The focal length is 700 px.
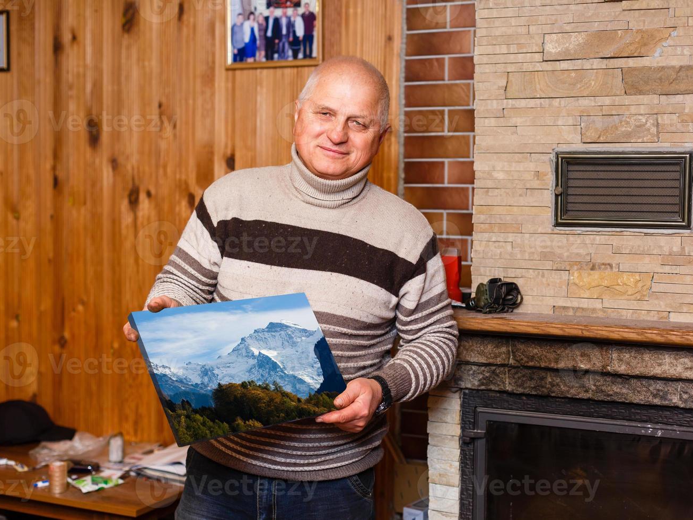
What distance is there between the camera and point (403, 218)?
1.44 metres

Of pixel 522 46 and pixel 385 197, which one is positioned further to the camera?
pixel 522 46

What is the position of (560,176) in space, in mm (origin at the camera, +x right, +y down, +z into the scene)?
(584, -226, 1922)

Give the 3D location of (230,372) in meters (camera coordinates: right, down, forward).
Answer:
(-0.20, 0.19, 1.21)

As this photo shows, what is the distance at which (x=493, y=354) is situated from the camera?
1.88m

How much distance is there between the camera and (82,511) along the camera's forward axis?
2157 millimetres

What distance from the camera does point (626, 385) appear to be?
1785 millimetres

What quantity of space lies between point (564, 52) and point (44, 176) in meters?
1.93

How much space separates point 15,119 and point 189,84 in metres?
0.75

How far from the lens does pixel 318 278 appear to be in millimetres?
1352

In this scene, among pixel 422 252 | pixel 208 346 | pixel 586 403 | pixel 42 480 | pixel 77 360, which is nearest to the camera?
pixel 208 346

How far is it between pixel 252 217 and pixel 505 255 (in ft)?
2.83

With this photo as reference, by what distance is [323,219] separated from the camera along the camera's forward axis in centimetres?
139

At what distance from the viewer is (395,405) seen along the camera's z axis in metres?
2.34

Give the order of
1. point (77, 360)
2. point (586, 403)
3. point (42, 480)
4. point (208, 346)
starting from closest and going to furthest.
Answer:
point (208, 346) → point (586, 403) → point (42, 480) → point (77, 360)

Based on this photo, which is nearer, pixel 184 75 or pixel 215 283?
pixel 215 283

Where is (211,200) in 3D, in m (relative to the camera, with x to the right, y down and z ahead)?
(-0.27, -0.12, 1.41)

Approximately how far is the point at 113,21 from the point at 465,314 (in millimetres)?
1695

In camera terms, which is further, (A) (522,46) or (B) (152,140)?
(B) (152,140)

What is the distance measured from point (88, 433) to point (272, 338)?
1772 millimetres

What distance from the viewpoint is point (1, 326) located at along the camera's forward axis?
2759mm

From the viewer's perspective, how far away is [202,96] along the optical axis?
2478 mm

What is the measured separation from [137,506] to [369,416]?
116 centimetres
